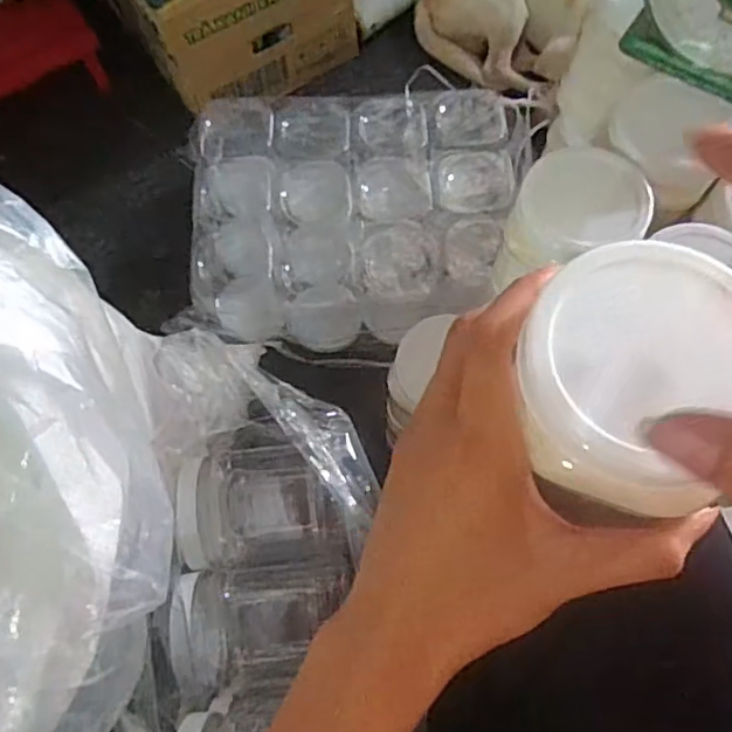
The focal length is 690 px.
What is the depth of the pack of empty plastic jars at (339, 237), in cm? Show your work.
Endpoints: (191, 155), (531, 155)
Actual size ≈ 43.0 cm
Size in pixels = 531 − 191 = 340 px
Distance from the camera = focal length × actual size / size in pixels = 690 × 43.0 / 340 = 87.3 cm
